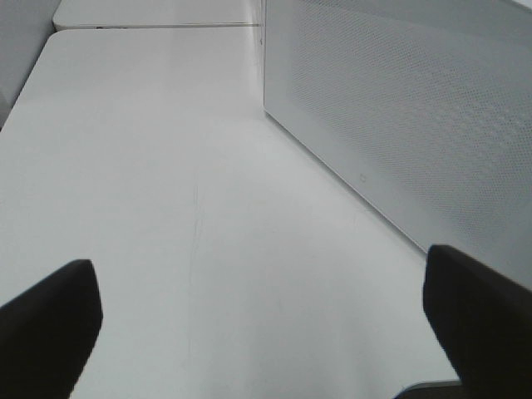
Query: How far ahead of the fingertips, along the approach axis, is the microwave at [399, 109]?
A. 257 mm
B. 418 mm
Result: A.
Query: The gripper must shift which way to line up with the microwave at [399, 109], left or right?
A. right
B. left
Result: A.
